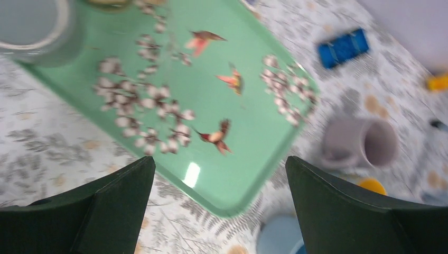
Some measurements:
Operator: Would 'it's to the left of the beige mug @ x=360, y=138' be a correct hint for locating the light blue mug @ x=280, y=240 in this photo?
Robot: yes
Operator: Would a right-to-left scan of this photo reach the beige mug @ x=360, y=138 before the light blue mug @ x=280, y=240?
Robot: yes
